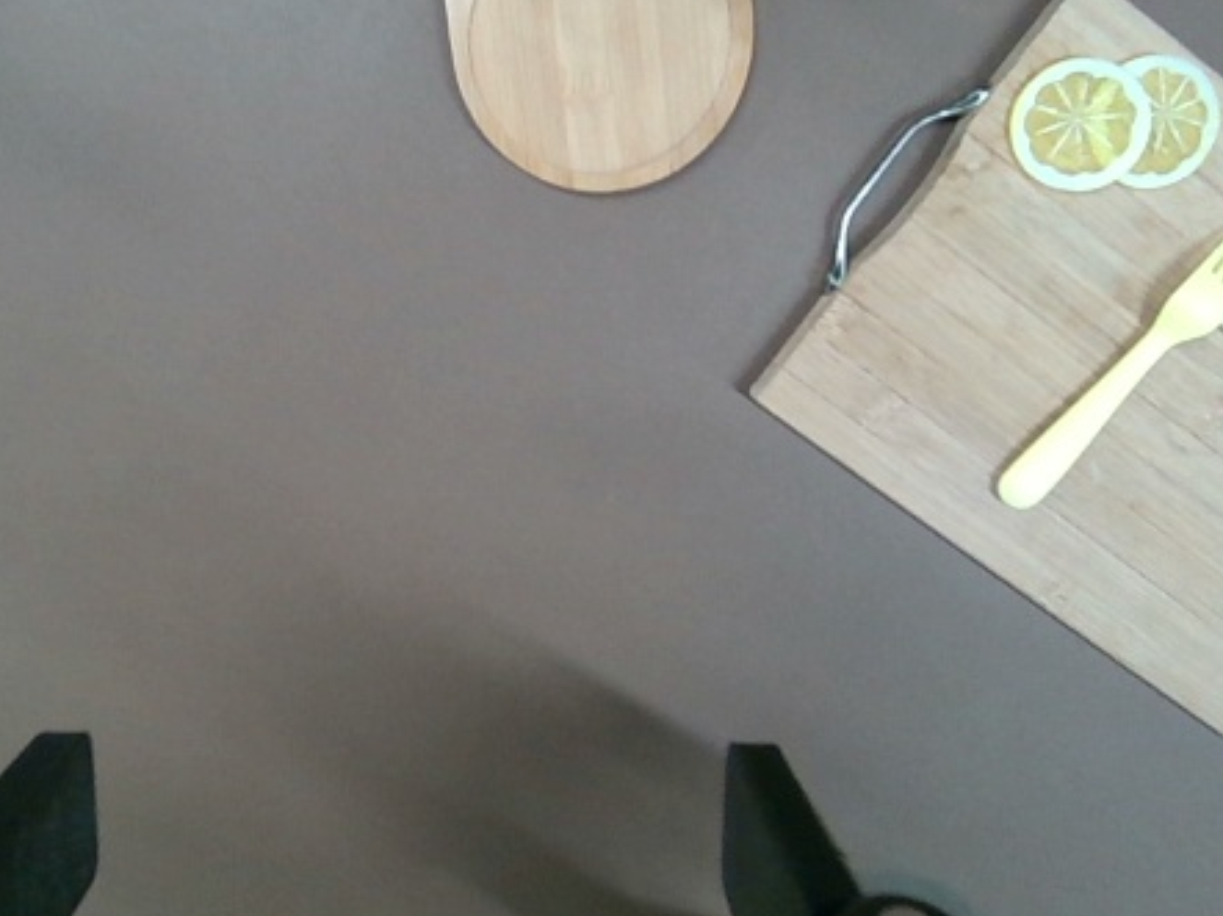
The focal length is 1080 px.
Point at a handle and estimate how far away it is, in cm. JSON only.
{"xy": [1033, 477], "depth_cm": 51.4}
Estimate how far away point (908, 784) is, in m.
0.574
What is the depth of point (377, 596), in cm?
56.0
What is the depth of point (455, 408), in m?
0.538
